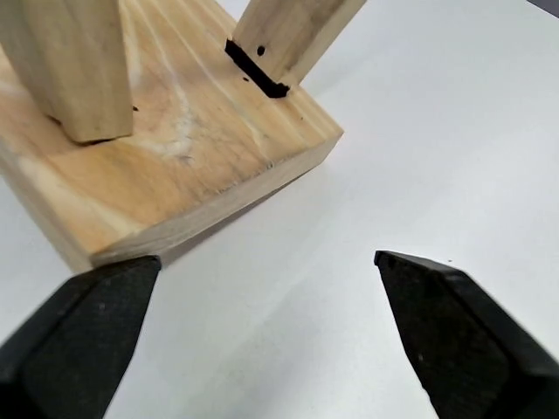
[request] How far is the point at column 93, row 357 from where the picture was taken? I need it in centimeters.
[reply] 6.3cm
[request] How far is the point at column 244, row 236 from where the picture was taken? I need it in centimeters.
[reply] 15.0cm
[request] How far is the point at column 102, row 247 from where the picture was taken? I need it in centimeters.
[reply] 7.8cm
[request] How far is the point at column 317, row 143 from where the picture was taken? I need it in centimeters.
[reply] 14.4cm
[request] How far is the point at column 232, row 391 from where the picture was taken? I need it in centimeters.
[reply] 11.8cm
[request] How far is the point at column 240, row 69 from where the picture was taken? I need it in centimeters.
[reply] 14.6cm
